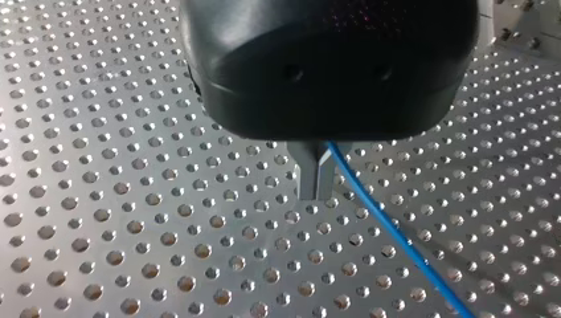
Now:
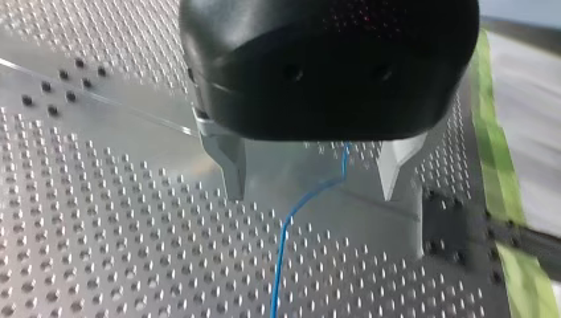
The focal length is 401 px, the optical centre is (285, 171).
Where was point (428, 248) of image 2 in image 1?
[502, 36]
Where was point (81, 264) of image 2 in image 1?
[156, 29]
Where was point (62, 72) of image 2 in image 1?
out of view
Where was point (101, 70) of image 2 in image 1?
out of view
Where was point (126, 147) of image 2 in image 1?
out of view
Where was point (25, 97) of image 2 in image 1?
out of view
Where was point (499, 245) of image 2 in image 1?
out of view
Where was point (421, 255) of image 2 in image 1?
[494, 43]
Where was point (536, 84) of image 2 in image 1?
out of view
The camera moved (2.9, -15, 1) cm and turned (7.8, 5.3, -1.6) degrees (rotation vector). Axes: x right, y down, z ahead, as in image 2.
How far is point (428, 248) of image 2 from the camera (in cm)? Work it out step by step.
In image 1: (502, 36)
Lens distortion: small
With the camera's turn undone = (502, 36) rotated by (-7.8, -5.3, 1.6) degrees = (453, 104)
Parallax in y = 104 - 248 = -144 px
Pixels from centre = 104 - 171 = -67 px
Depth = (focal length * move down - pixels from centre * move ahead) / parallax = (401 * (-15) - (-67) * 1) / (-144) = (-6015 - (-67)) / (-144) = -5948 / (-144) = 41.3 cm
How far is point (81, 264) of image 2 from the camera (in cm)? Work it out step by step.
In image 1: (156, 29)
Lens distortion: small
With the camera's turn undone = (156, 29) rotated by (-7.8, -5.3, 1.6) degrees = (123, 80)
Parallax in y = 80 - 264 = -184 px
Pixels from centre = 80 - 171 = -91 px
Depth = (focal length * move down - pixels from centre * move ahead) / parallax = (401 * (-15) - (-91) * 1) / (-184) = (-6015 - (-91)) / (-184) = -5924 / (-184) = 32.2 cm
